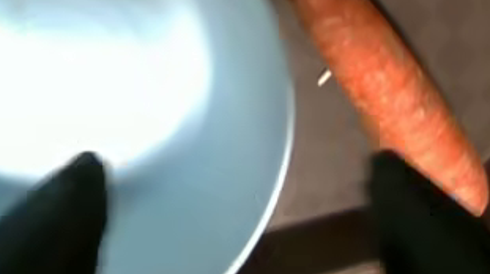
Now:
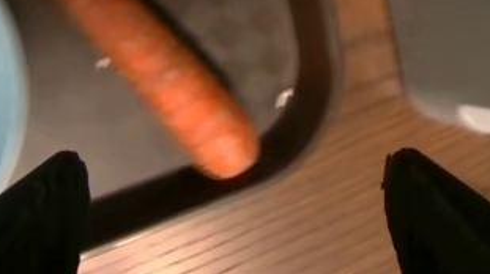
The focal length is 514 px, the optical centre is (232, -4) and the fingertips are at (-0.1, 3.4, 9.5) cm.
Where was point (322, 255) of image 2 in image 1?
out of view
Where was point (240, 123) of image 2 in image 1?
[477, 173]
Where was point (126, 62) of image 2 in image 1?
[368, 93]
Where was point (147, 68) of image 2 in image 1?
[393, 104]
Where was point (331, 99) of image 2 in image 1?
out of view
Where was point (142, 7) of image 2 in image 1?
[390, 31]
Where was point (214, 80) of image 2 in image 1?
[454, 119]
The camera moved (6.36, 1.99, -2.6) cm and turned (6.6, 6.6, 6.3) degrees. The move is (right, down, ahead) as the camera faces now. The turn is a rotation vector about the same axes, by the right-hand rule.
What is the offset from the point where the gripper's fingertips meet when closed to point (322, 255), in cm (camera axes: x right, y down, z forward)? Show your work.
Match in image 1: out of view, so can't triangulate
Depth ≈ 23.6 cm
Right of the camera = (x − centre x) × depth / focal length = (322 − 232) × 23.6 / 514 = 4.1 cm
Down from the camera = (y − centre y) × depth / focal length = (255 − (-4)) × 23.6 / 514 = 11.9 cm
From the fingertips = (right, down, depth) − fingertips = (4.1, 11.9, 23.6) − (-0.1, 3.4, 9.5) = (4.2, 8.5, 14.1) cm
Between the fingers? no
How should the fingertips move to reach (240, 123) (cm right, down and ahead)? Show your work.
Match in image 1: (477, 173)
Lens distortion: small
With the camera's turn undone = (477, 173) rotated by (-6.6, -6.6, -6.3) degrees = (437, 206)
Disparity in x = 437 − 240 = 197 px
Pixels from centre = 437 − 232 = 205 px
Depth = (focal length × move right − pixels from centre × move ahead) / disparity = (514 × 6.36 − 205 × (-2.6)) / 197 = (3269.04 − (-533)) / 197 = 3802.04 / 197 = 19.3 cm
Right of the camera = (x − centre x) × depth / focal length = (240 − 232) × 19.3 / 514 = 0.3 cm
Down from the camera = (y − centre y) × depth / focal length = (123 − (-4)) × 19.3 / 514 = 4.8 cm
From the fingertips = (right, down, depth) − fingertips = (0.3, 4.8, 19.3) − (-0.1, 3.4, 9.5) = (0.4, 1.4, 9.8) cm
Between the fingers? no
